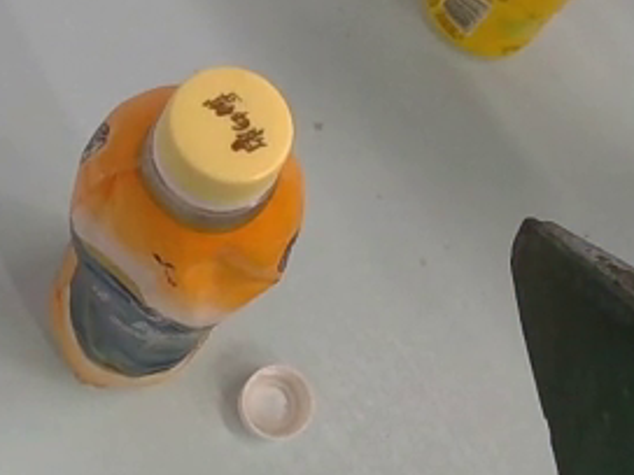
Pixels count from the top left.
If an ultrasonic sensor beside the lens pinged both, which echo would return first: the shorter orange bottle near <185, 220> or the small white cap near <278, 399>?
the shorter orange bottle
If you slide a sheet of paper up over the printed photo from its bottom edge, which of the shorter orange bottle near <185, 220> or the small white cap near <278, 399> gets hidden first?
the small white cap
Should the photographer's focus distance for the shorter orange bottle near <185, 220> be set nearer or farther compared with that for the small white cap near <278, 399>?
nearer
